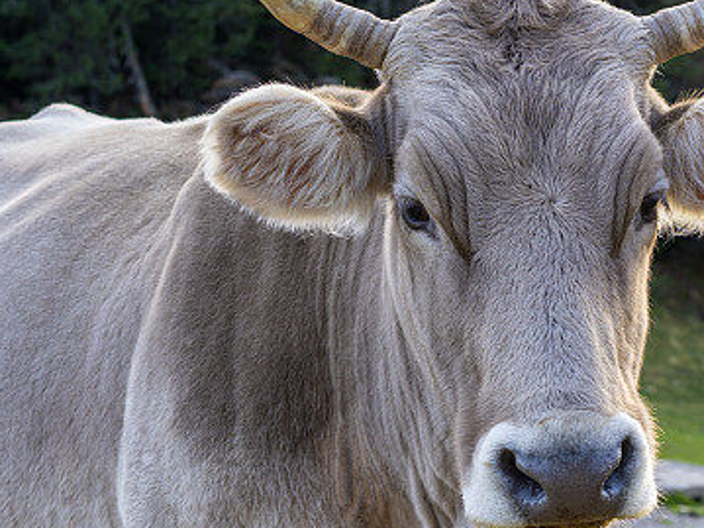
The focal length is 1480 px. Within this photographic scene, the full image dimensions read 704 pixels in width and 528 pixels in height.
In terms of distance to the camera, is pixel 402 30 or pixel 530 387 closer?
pixel 530 387

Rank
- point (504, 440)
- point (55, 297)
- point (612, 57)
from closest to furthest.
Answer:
point (504, 440) → point (612, 57) → point (55, 297)

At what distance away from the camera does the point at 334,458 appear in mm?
3921

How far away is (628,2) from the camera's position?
35663 millimetres

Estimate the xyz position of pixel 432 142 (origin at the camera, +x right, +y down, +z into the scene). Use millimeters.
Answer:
(187, -282, 3424)

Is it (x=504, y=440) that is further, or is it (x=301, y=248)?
(x=301, y=248)

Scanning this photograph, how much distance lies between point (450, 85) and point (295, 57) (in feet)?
115

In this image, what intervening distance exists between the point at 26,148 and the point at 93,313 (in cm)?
213

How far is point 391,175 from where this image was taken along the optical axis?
3.69 meters

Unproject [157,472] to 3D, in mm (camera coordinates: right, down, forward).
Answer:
(-518, 555, 3970)

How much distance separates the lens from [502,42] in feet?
11.7

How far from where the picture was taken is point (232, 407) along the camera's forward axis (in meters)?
3.90

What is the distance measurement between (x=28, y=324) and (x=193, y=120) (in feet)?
2.99

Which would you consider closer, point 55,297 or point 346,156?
point 346,156

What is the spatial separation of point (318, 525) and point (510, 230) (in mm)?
1045

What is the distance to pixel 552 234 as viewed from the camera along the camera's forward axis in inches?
128

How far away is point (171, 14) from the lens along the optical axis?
35195 mm

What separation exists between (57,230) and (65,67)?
30.6 m

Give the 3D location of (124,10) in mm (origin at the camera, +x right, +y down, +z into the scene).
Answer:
(-5283, -5882, 34568)

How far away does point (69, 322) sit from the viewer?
472 centimetres

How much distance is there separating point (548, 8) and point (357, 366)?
107 cm

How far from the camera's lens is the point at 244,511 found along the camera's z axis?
3.85 metres

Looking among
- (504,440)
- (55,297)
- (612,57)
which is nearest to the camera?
(504,440)
